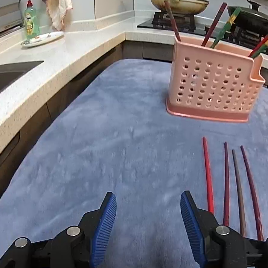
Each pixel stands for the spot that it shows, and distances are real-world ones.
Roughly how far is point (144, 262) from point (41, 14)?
1.057 meters

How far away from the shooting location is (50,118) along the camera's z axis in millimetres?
415

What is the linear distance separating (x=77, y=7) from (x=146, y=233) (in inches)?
34.99

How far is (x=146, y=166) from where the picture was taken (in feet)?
0.864

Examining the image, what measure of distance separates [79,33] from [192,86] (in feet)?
2.163

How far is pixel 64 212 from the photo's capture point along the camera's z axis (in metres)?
0.209

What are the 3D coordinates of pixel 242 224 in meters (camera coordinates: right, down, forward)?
(0.141, 0.117, 0.189)

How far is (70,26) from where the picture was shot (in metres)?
0.730

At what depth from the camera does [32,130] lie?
35.0 cm

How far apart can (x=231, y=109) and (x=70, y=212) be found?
1.100 ft

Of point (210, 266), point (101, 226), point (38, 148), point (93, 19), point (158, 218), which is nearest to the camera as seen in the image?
point (210, 266)

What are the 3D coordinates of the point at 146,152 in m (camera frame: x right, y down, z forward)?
(0.019, 0.028, 0.283)

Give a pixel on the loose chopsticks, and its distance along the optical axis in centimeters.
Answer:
[226,180], 24.2 centimeters

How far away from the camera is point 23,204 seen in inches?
8.34

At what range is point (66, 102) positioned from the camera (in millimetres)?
458

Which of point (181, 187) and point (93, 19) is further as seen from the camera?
point (93, 19)

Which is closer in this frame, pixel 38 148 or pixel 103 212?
pixel 103 212

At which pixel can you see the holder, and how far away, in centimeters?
(212, 88), 30.3 centimeters

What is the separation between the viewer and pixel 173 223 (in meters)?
0.201
